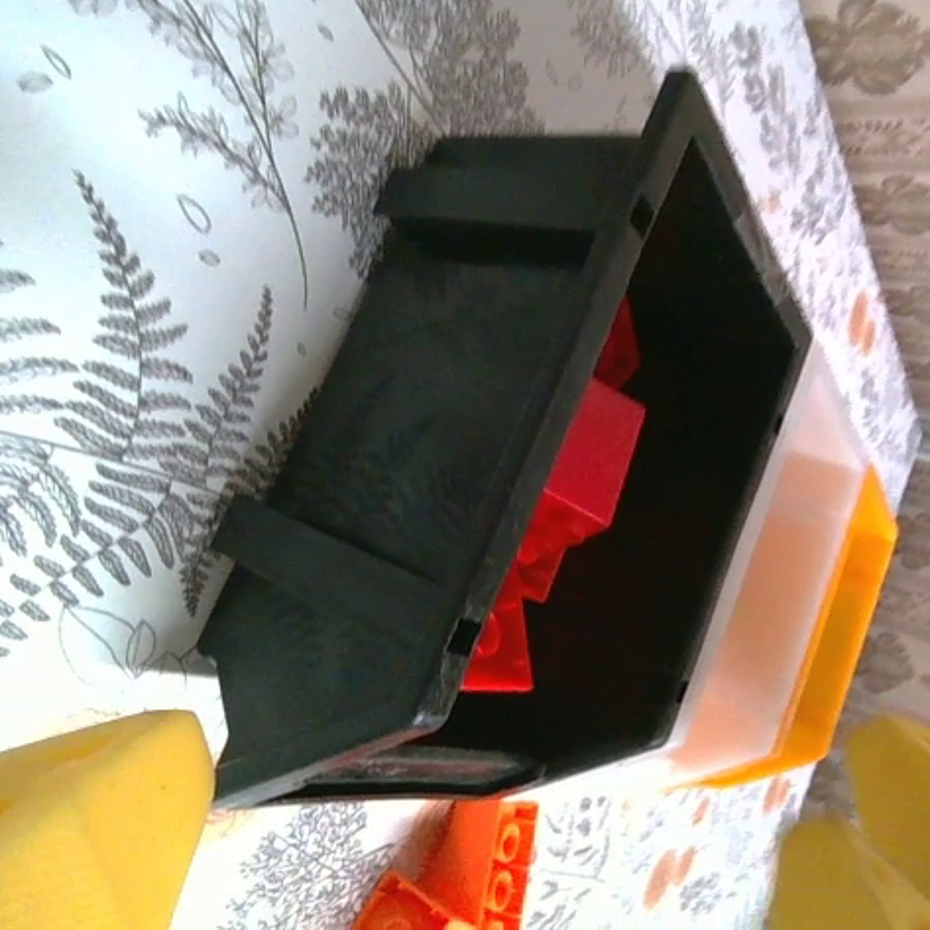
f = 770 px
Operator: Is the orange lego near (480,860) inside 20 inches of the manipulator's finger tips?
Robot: yes
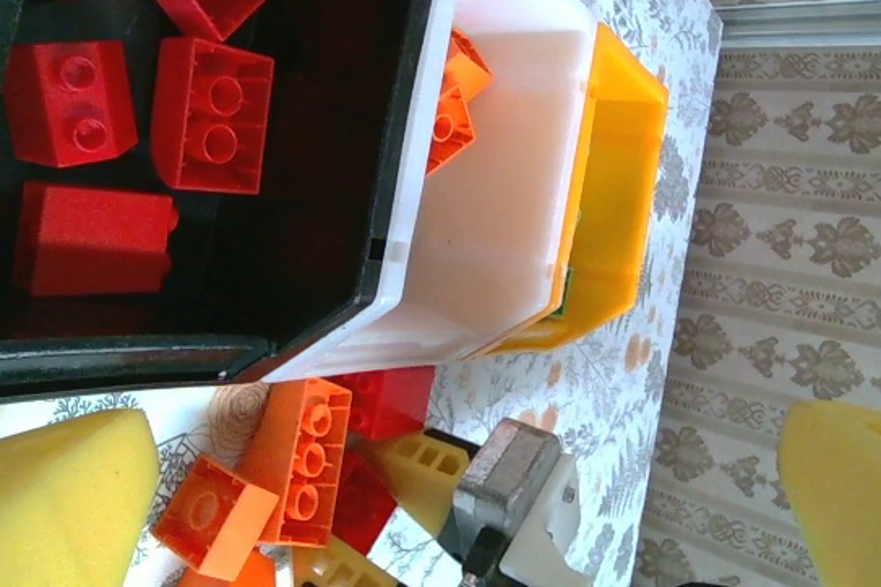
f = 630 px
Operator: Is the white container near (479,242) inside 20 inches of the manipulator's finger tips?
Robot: yes
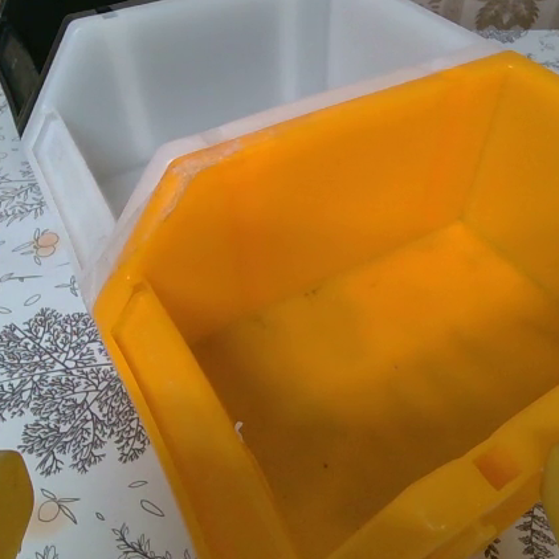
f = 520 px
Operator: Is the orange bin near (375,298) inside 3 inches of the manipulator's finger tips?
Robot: no
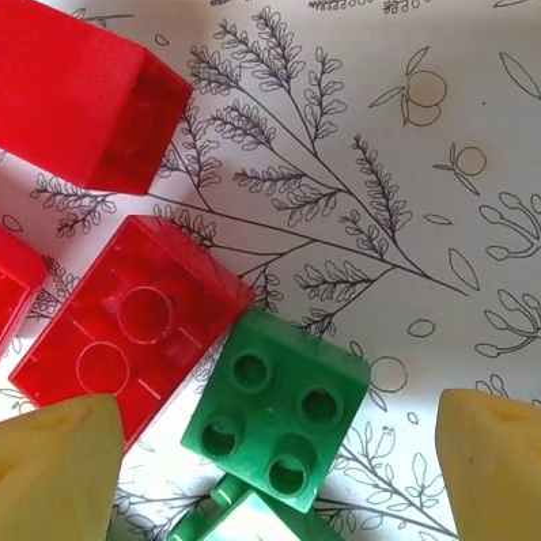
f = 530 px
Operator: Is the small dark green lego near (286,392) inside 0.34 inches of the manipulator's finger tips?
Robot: no
